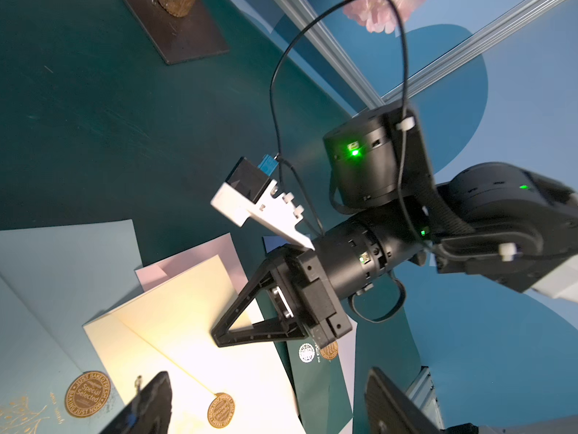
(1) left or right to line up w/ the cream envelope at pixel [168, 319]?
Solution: left
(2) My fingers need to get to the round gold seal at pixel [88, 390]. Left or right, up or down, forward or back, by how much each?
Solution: 4.8 inches left, 2.8 inches down and 1.6 inches forward
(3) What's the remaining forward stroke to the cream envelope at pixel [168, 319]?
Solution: 3.6 inches
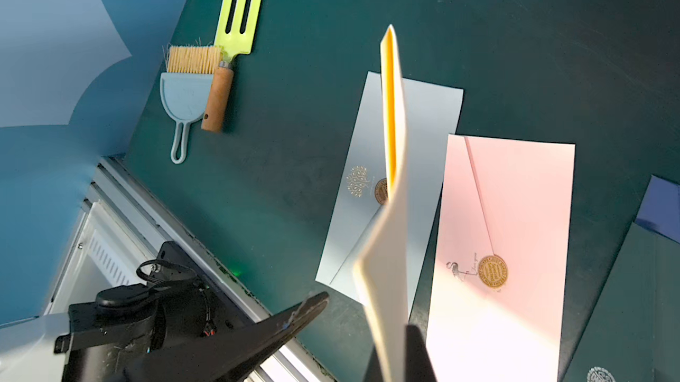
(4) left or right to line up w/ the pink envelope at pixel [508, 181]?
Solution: right
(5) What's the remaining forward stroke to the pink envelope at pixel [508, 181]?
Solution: 8.3 inches
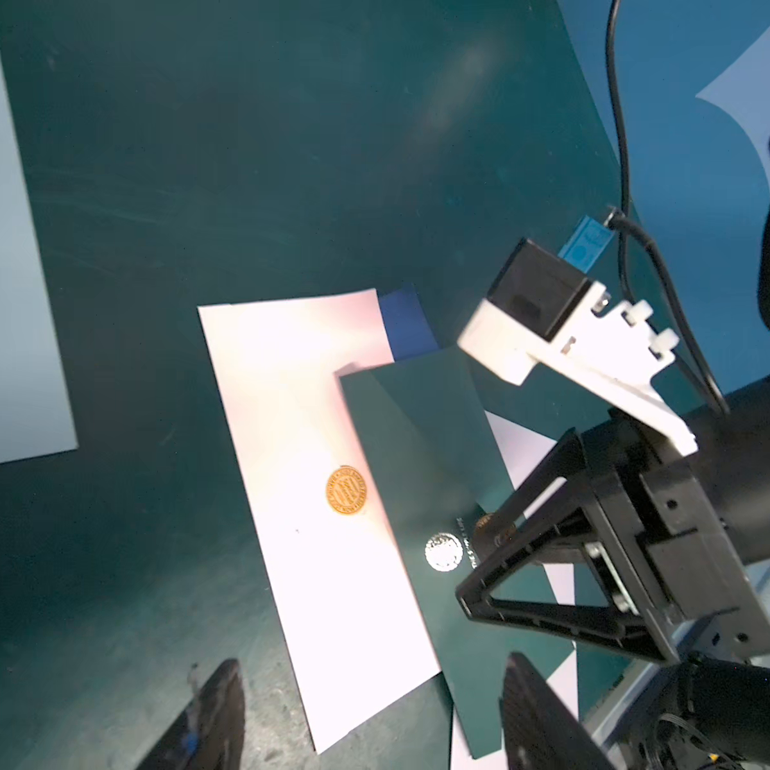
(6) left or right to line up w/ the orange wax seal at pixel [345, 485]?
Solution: left
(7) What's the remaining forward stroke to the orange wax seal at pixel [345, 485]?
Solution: 5.5 inches
